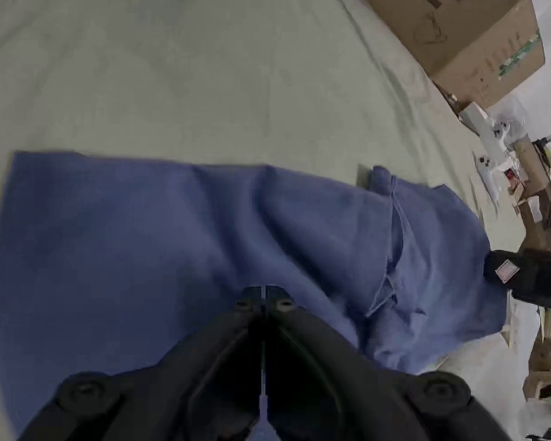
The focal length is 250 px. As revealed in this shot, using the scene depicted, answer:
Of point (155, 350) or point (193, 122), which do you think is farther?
point (193, 122)

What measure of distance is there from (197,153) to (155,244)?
60 mm

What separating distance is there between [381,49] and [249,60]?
411 millimetres

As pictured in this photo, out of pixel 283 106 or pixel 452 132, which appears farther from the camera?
pixel 452 132

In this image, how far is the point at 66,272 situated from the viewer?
0.279ft

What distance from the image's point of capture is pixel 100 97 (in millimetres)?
118

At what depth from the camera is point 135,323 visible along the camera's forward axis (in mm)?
96

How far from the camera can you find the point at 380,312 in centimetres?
15.6

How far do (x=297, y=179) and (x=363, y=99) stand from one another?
0.196 metres

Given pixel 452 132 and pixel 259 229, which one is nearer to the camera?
pixel 259 229

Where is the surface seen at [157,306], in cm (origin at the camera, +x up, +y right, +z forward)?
(-4.0, -5.2, 10.3)

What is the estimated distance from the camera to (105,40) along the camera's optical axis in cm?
12.9

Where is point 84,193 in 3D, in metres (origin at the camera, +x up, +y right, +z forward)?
(0.010, -0.090, 0.099)

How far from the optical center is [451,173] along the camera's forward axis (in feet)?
1.146

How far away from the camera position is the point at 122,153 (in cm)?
11.7

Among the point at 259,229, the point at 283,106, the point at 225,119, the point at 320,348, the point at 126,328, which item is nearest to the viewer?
the point at 320,348

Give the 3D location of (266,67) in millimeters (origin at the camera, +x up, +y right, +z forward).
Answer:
(139, -7, 205)

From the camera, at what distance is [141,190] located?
11.6cm

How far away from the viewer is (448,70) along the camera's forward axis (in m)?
0.600

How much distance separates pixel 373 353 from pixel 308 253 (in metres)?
0.083

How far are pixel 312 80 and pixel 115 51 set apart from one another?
0.619 ft

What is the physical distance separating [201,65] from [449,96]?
0.944 meters

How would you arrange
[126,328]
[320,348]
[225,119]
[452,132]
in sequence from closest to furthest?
1. [320,348]
2. [126,328]
3. [225,119]
4. [452,132]
